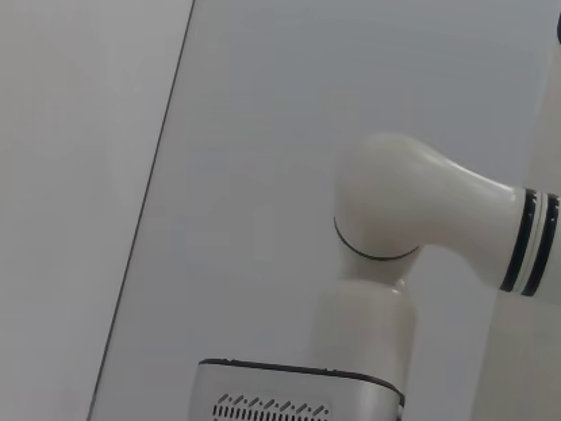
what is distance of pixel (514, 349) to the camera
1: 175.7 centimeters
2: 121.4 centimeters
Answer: 1
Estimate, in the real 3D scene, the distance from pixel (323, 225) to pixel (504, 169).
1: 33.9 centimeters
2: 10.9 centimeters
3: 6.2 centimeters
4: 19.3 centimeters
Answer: 4
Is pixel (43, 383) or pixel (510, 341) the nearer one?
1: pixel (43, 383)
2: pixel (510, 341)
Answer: 1
